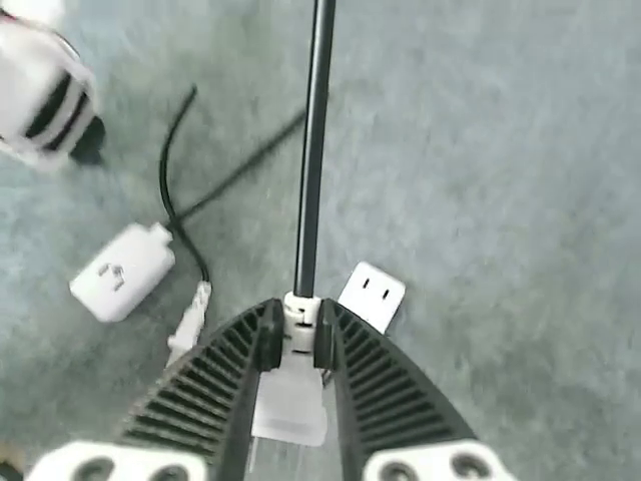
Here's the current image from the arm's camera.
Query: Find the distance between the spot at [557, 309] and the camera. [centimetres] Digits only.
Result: 27.1
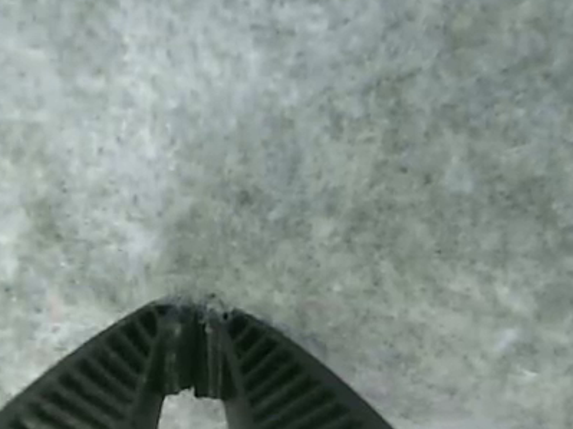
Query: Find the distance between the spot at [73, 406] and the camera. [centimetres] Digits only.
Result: 9.2
